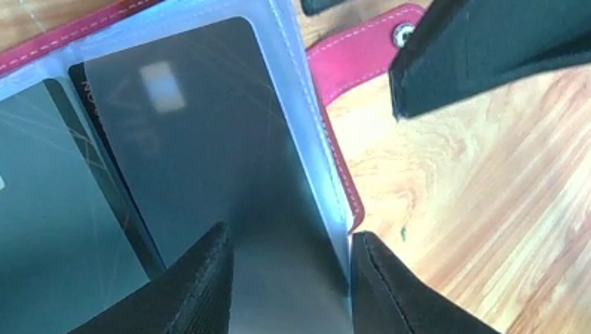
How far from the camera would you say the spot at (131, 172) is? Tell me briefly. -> Approximately 15.8cm.
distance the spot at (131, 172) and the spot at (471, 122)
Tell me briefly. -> Roughly 19.9cm.
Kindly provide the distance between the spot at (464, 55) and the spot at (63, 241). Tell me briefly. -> Approximately 9.6cm.
